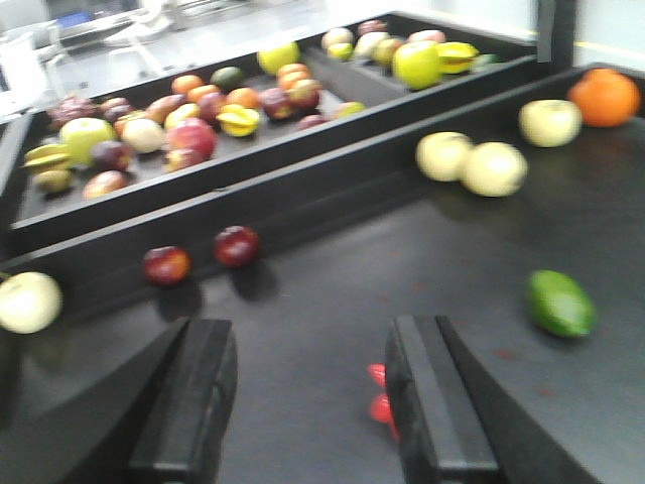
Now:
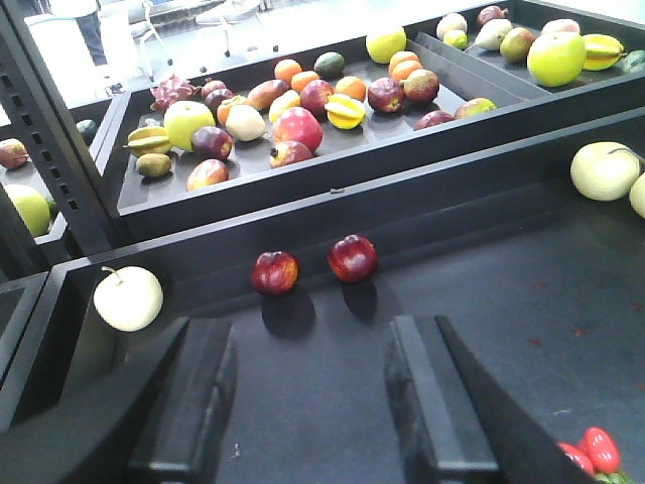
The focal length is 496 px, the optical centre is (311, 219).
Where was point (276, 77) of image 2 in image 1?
[175, 91]
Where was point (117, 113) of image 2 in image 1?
[16, 135]
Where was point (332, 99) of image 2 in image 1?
[225, 109]
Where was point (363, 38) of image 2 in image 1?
[256, 53]
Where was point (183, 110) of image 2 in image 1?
[80, 126]
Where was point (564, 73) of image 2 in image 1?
[423, 76]
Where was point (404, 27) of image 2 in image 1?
[297, 42]
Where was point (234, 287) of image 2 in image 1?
[130, 285]
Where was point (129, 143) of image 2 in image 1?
[28, 163]
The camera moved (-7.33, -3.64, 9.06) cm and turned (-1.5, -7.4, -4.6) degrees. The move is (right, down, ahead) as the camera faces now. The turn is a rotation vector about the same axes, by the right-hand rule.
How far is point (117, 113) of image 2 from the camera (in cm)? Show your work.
In image 1: (16, 135)
Lens distortion: small
Corrected for the turn = (16, 135) rotated by (1.5, 7.4, 4.6) degrees = (103, 108)
Parallax in x = 103 - 117 = -14 px
Pixels from centre = 103 - 311 = -208 px
Depth = (focal length · move right - pixels from centre · move ahead) / parallax = (496 · (-7.33) - (-208) · 9.06) / (-14) = (-3635.68 - (-1884.48)) / (-14) = -1751.2 / (-14) = 125.1 cm
